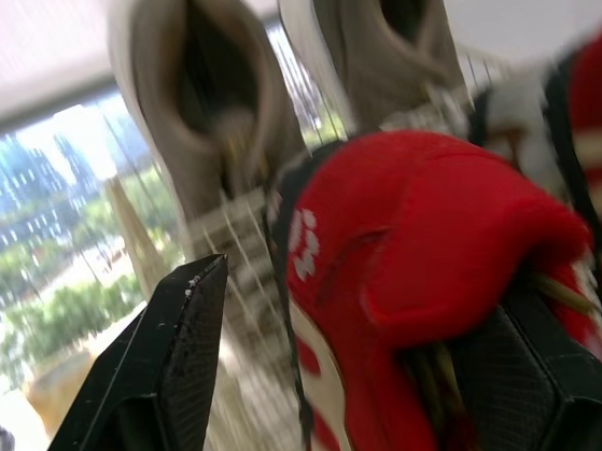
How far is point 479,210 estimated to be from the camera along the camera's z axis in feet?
0.231

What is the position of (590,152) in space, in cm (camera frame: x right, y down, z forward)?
(10.8, -2.7, 15.8)

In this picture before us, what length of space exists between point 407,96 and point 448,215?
16.3 cm

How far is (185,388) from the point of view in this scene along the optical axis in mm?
69

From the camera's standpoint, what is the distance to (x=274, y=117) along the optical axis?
8.17 inches

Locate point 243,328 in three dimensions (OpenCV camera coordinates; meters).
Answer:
(-0.029, 0.053, 0.215)

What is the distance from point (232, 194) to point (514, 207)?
0.149 metres

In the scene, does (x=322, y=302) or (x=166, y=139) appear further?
(x=166, y=139)

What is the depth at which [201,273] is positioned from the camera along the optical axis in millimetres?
87

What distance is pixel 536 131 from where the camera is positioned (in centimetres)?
17.8

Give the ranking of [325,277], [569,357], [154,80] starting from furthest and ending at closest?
[154,80], [325,277], [569,357]

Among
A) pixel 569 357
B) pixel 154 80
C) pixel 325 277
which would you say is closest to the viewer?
pixel 569 357

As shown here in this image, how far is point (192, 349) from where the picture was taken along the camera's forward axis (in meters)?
0.073

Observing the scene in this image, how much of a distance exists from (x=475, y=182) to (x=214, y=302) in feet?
0.199

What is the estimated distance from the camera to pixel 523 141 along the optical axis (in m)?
0.183

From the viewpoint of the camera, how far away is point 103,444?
55 mm

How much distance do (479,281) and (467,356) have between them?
0.79 inches

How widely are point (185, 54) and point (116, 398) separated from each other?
0.553 ft

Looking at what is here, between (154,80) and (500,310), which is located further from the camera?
(154,80)

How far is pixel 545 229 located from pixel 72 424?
7.8 centimetres

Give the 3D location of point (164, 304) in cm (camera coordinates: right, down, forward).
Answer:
(-2.4, 1.4, 7.3)

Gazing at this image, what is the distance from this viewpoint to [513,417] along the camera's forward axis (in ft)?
0.222

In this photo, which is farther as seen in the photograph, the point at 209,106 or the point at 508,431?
the point at 209,106
